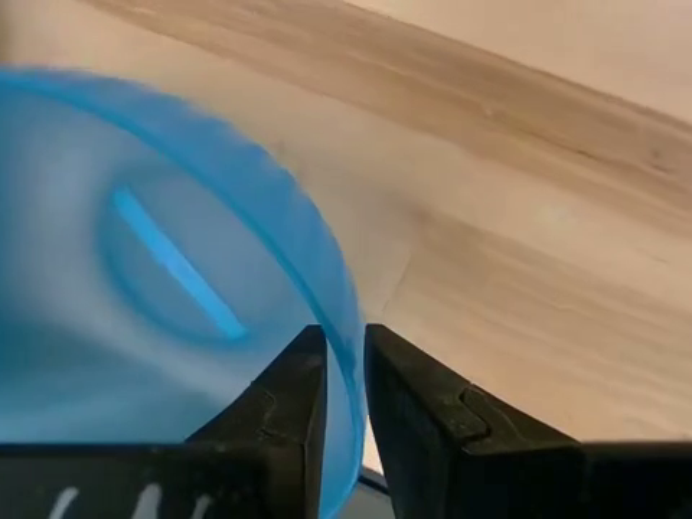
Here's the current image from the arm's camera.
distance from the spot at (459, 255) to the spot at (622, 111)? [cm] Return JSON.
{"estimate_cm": 6.2}
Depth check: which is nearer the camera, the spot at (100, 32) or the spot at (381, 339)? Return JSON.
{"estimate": "spot at (381, 339)"}
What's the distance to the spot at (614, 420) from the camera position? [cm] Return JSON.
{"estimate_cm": 18.2}
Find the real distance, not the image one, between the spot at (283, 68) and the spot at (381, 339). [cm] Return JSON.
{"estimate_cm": 9.9}
